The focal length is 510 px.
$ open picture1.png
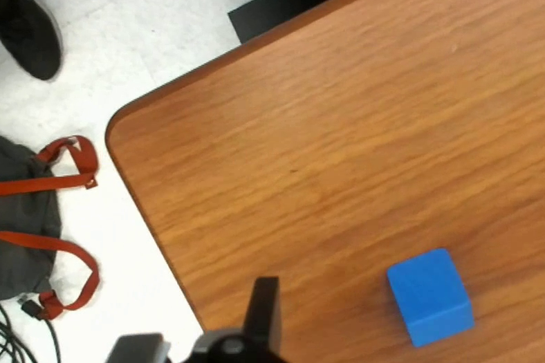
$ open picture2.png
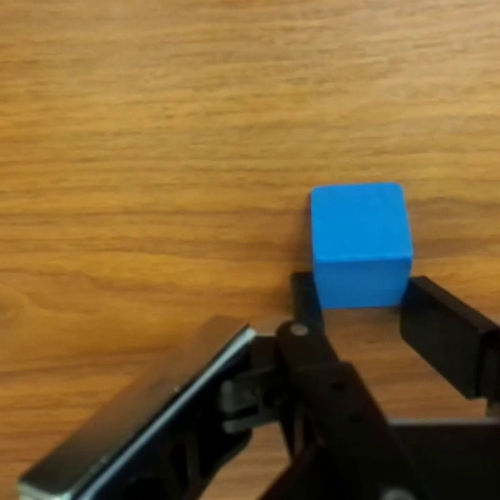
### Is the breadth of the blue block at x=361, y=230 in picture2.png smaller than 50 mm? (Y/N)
Y

